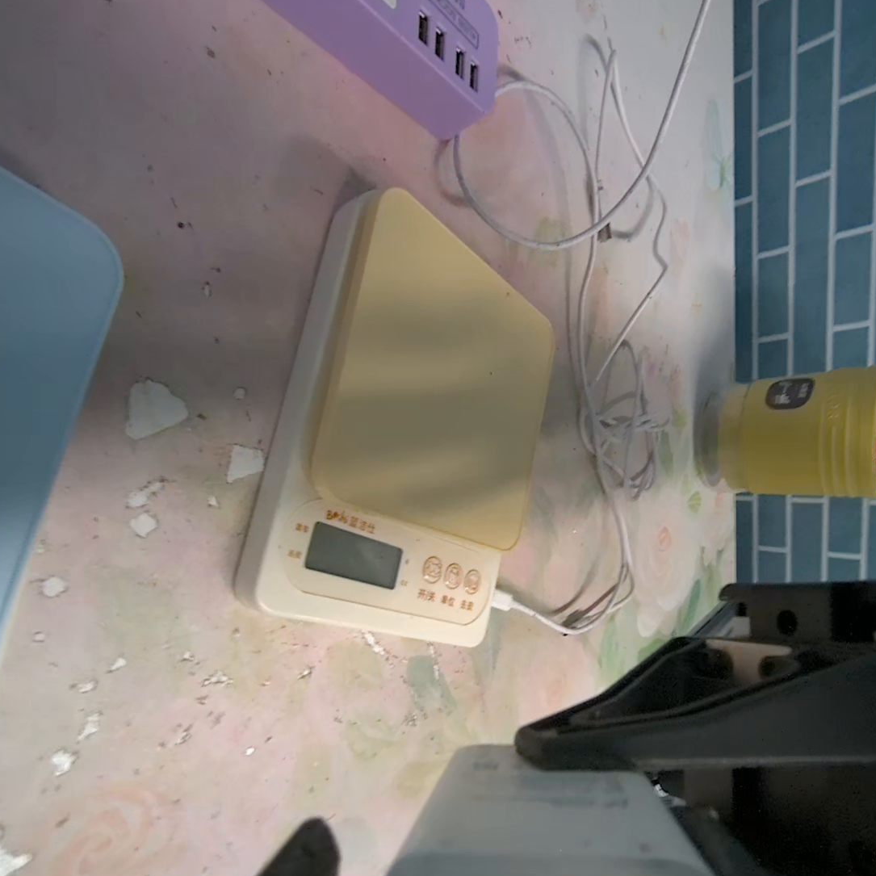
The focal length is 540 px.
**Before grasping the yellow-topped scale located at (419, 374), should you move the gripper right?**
no

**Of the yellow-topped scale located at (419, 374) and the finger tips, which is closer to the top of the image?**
the yellow-topped scale located at (419, 374)

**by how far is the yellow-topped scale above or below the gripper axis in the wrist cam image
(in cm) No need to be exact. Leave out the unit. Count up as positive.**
+3

